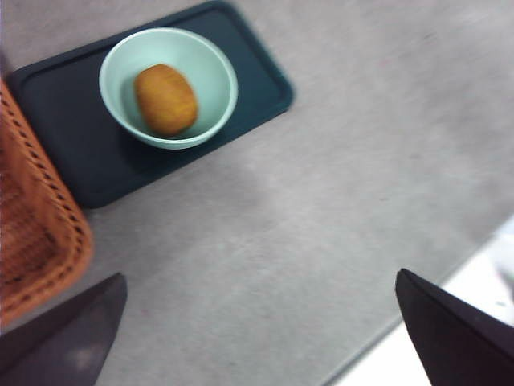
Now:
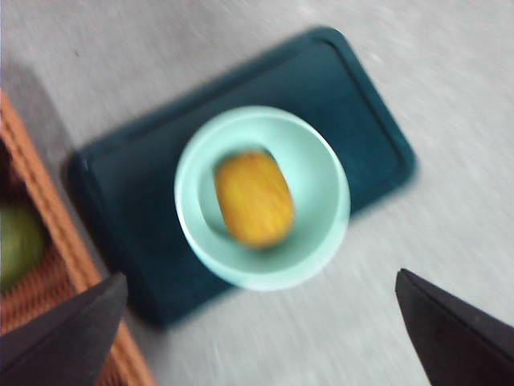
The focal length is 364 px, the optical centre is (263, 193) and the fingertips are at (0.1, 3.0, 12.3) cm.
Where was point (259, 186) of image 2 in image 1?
[169, 83]
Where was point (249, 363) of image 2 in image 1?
[166, 233]
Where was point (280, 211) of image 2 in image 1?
[187, 103]
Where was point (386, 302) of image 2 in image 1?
[276, 188]
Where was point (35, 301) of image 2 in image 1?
out of view
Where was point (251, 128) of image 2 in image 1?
[164, 48]
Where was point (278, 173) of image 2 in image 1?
[185, 79]
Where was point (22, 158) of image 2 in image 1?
out of view
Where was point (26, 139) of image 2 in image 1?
out of view
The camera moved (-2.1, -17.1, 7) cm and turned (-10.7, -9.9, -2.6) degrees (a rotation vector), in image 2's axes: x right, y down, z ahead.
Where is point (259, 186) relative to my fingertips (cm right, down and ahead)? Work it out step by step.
In image 1: (169, 83)
Lens distortion: small
Corrected for the turn = (169, 83) rotated by (10.7, 9.9, 2.6) degrees = (236, 5)
Shift in y = 5 - 186 = -181 px
Pixels from centre = 5 - 193 = -188 px
Depth = (focal length * move down - pixels from centre * move ahead) / shift = (364 * (-17.1) - (-188) * 7) / (-181) = (-6224.4 - (-1316)) / (-181) = -4908.4 / (-181) = 27.1 cm
Right of the camera = (x - centre x) * depth / focal length = (259 - 263) * 27.1 / 364 = -0.3 cm
Down from the camera = (y - centre y) * depth / focal length = (186 - 193) * 27.1 / 364 = -0.5 cm
From the fingertips = (right, down, depth) - fingertips = (-0.3, -0.5, 27.1) - (0.1, 3.0, 12.3) = (-0.4, -3.5, 14.8) cm
Between the fingers? no
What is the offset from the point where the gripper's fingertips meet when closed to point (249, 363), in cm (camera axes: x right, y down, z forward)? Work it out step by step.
In image 1: (166, 233)
Lens distortion: small
Corrected for the turn = (166, 233) rotated by (10.7, 9.9, 2.6) degrees = (231, 162)
Shift in y = 162 - 363 = -201 px
Pixels from centre = 162 - 193 = -31 px
Depth = (focal length * move down - pixels from centre * move ahead) / shift = (364 * (-17.1) - (-31) * 7) / (-201) = (-6224.4 - (-217)) / (-201) = -6007.4 / (-201) = 29.9 cm
Right of the camera = (x - centre x) * depth / focal length = (249 - 263) * 29.9 / 364 = -1.1 cm
Down from the camera = (y - centre y) * depth / focal length = (363 - 193) * 29.9 / 364 = 14.0 cm
From the fingertips = (right, down, depth) - fingertips = (-1.1, 14.0, 29.9) - (0.1, 3.0, 12.3) = (-1.2, 11.0, 17.6) cm
Between the fingers? no
